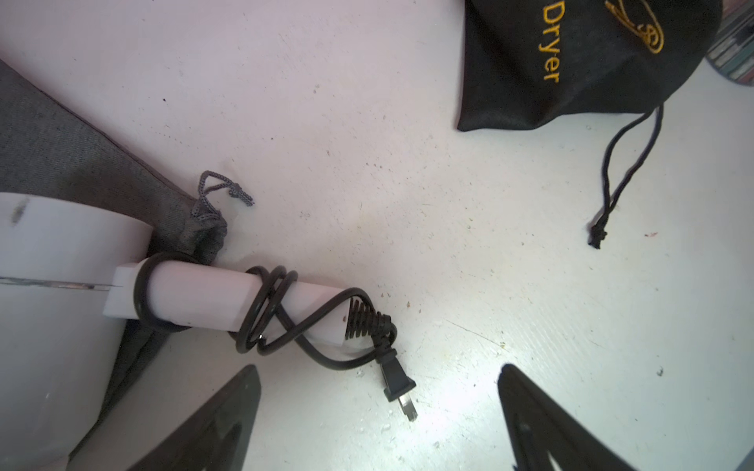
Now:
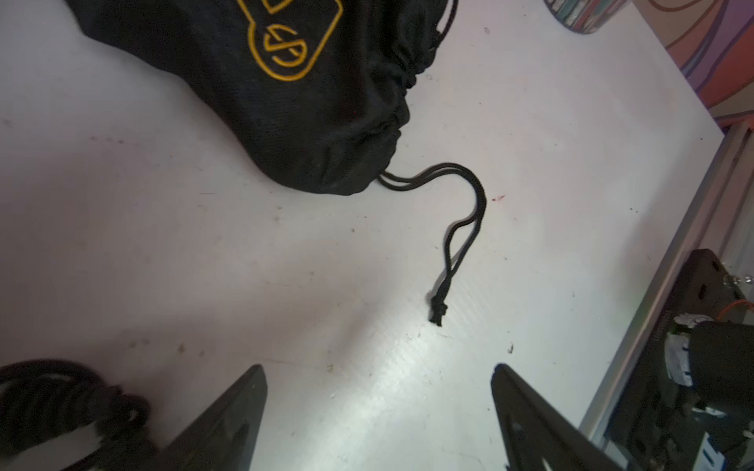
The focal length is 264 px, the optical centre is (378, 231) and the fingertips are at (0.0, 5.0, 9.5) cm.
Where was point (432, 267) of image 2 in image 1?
[587, 284]
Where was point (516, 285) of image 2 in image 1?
[667, 315]
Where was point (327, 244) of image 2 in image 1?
[504, 251]
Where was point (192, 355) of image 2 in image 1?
[414, 310]
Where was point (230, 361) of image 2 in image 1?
[436, 321]
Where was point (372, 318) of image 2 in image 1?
[535, 314]
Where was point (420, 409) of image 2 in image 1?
[572, 399]
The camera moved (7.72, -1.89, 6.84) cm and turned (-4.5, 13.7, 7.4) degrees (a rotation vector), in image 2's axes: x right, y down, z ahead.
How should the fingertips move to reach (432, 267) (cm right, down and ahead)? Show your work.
In image 1: (587, 284)
Lens distortion: small
Corrected for the turn = (587, 284) rotated by (4.5, -13.7, -7.4) degrees = (501, 237)
Parallax in x = 501 − 432 = 69 px
Pixels from centre = 501 − 378 = 123 px
Depth = (focal length × move right − pixels from centre × move ahead) / parallax = (264 × 7.72 − 123 × 6.84) / 69 = (2038.08 − 841.32) / 69 = 1196.76 / 69 = 17.3 cm
Right of the camera ≈ 3.6 cm
Down from the camera ≈ 2.2 cm
Offset = (right, down, depth) − fingertips = (3.6, 2.2, 17.3) − (0.0, 5.0, 9.5) = (3.6, -2.8, 7.8) cm
Would closing now pinch that exact spot? no
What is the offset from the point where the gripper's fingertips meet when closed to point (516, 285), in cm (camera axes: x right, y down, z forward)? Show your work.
In image 1: (667, 315)
Lens distortion: small
Corrected for the turn = (667, 315) rotated by (4.5, -13.7, -7.4) degrees = (558, 253)
Parallax in x = 558 − 516 = 42 px
Pixels from centre = 558 − 378 = 180 px
Depth = (focal length × move right − pixels from centre × move ahead) / parallax = (264 × 7.72 − 180 × 6.84) / 42 = (2038.08 − 1231.2) / 42 = 806.88 / 42 = 19.2 cm
Right of the camera ≈ 10.0 cm
Down from the camera ≈ 3.7 cm
Offset = (right, down, depth) − fingertips = (10.0, 3.7, 19.2) − (0.0, 5.0, 9.5) = (10.0, -1.3, 9.7) cm
Would closing now pinch that exact spot? no
